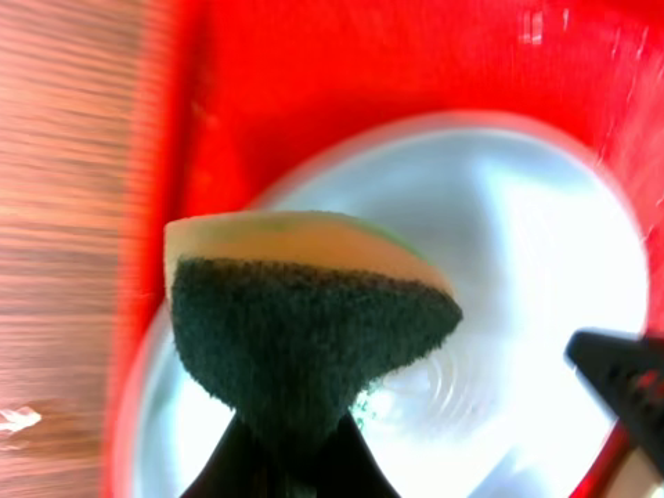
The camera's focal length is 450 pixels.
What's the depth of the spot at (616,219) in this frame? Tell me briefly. Looks like 18.1cm.
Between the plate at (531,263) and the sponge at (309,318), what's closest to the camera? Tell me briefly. The nearer one is the sponge.
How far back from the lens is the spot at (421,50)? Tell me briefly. It's roughly 12.8cm from the lens.
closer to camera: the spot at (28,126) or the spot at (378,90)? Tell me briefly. The spot at (28,126) is in front.
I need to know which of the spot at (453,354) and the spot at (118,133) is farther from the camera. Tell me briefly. The more distant is the spot at (453,354).
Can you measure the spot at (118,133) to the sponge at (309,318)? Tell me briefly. I get 7.3cm.
